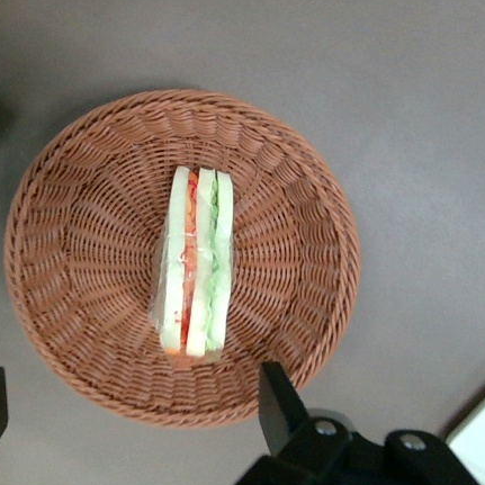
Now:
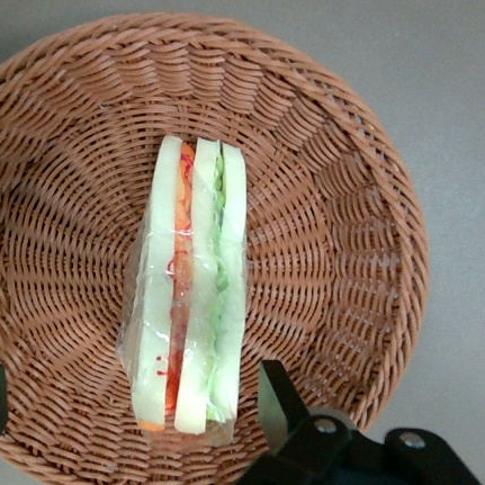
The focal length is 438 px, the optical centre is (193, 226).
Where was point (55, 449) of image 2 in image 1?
[107, 384]
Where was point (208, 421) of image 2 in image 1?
[206, 350]
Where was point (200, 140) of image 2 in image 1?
[202, 169]
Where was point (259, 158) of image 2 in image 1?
[244, 178]
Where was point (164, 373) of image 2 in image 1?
[179, 321]
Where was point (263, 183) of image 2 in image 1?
[248, 196]
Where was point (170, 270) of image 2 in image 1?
[182, 258]
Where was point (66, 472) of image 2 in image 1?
[115, 398]
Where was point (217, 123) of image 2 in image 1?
[214, 154]
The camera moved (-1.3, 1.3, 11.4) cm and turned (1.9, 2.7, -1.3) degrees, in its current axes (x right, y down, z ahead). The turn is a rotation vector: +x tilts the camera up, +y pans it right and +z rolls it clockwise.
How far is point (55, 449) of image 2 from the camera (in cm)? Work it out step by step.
In image 1: (107, 384)
Lens distortion: small
With the camera's turn undone = (107, 384) rotated by (-1.9, -2.7, 1.3) degrees = (80, 400)
Parallax in y = 400 - 449 = -49 px
Pixels from centre = 400 - 226 = 174 px
Depth = (focal length * move down - pixels from centre * move ahead) / parallax = (438 * 1.3 - 174 * 11.4) / (-49) = (569.4 - 1983.6) / (-49) = -1414.2 / (-49) = 28.9 cm
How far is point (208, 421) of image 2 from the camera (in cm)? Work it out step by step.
In image 1: (206, 350)
Lens distortion: small
With the camera's turn undone = (206, 350) rotated by (-1.9, -2.7, 1.3) degrees = (182, 366)
Parallax in y = 366 - 421 = -55 px
Pixels from centre = 366 - 226 = 140 px
Depth = (focal length * move down - pixels from centre * move ahead) / parallax = (438 * 1.3 - 140 * 11.4) / (-55) = (569.4 - 1596) / (-55) = -1026.6 / (-55) = 18.7 cm
